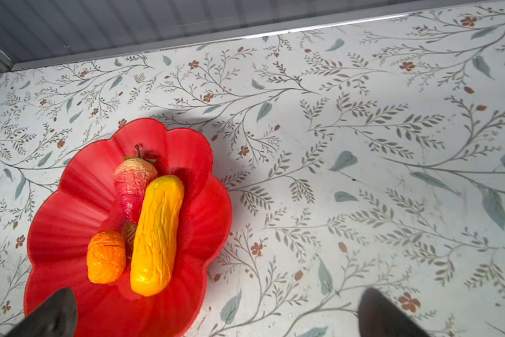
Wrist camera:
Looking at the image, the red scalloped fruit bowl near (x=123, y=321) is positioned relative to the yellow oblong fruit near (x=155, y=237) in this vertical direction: down.
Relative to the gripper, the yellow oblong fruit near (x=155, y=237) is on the left.
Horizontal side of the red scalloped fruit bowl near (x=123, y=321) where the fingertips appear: right
